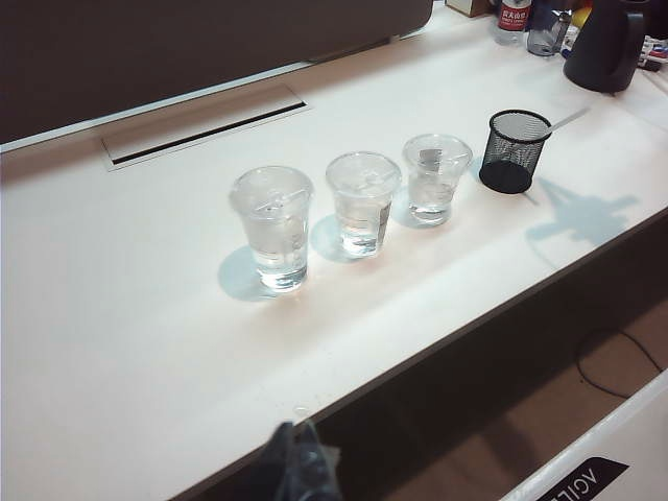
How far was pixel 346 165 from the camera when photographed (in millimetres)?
614

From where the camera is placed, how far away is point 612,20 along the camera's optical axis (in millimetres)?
886

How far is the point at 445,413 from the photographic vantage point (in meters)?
1.428

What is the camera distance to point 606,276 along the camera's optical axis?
5.944ft

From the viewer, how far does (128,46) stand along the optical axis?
82.2cm

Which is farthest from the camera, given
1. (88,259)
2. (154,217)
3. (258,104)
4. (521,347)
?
(521,347)

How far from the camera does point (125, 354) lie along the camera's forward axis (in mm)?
563

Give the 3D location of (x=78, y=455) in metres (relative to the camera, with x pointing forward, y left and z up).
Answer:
(0.482, 0.268, -0.207)

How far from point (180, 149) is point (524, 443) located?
3.979 ft

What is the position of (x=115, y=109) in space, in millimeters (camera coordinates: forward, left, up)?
(884, 422, 265)

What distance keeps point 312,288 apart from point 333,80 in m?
0.566

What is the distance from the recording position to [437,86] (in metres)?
1.002

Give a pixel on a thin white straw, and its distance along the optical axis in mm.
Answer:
(569, 118), 903 mm

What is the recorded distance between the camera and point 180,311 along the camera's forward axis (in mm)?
604

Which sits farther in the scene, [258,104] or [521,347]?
[521,347]

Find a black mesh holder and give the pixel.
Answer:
[514,151]

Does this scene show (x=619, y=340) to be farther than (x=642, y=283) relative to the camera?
No

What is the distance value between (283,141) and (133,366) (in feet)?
1.564

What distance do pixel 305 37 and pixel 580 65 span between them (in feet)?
1.872
